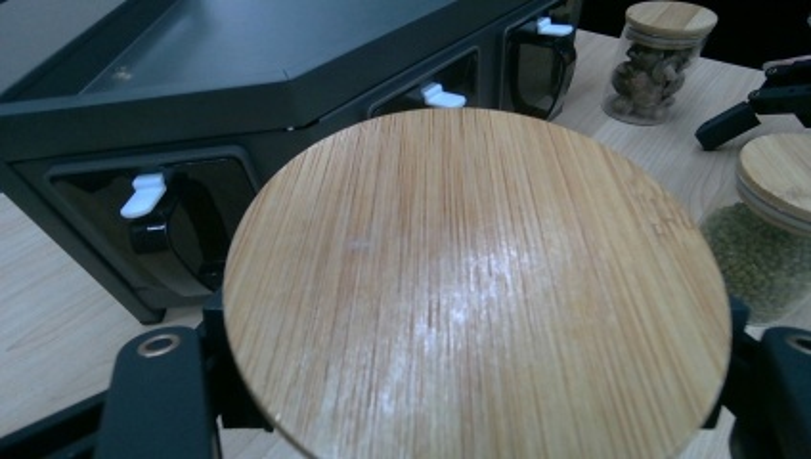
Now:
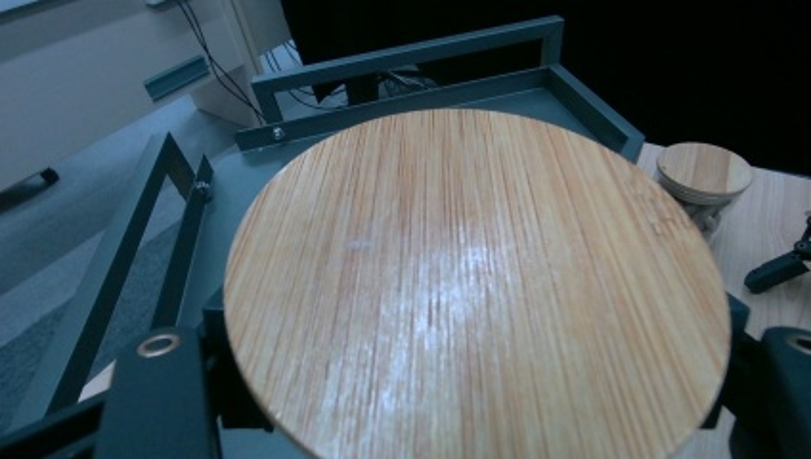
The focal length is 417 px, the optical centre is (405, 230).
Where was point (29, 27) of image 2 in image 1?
out of view
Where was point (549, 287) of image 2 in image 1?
moved
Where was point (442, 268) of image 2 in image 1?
moved
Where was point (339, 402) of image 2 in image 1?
moved
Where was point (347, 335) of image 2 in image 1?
moved
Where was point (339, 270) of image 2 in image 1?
moved
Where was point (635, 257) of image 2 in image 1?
moved
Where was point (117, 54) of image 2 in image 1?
out of view
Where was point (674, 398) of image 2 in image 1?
on the gripper
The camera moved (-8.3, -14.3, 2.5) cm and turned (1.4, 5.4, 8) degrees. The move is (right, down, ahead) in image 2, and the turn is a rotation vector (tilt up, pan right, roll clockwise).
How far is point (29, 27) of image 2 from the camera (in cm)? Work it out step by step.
Match in image 1: out of view, so can't triangulate
Depth ≈ 113.1 cm
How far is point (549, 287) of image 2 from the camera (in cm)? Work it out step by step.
Match in image 1: it moved, so can't triangulate
Depth ≈ 6.8 cm
